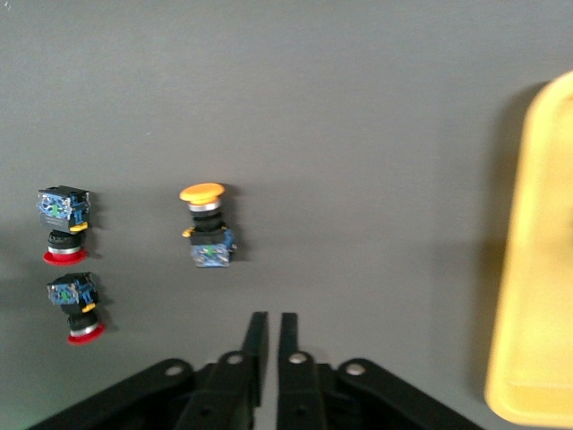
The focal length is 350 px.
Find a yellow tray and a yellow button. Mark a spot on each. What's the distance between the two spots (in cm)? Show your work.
Yellow tray: pixel (530, 372), depth: about 35.7 cm
Yellow button: pixel (200, 194), depth: about 32.1 cm
Gap across the image: about 38.0 cm
Depth gap = 35.7 - 32.1 = 3.6 cm
Straight-line distance = sqrt(gap across the image^2 + depth gap^2) = sqrt(38.0^2 + 3.6^2) = 38.2 cm
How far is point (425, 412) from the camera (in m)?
0.090
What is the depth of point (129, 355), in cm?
43.6
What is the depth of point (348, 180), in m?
0.321
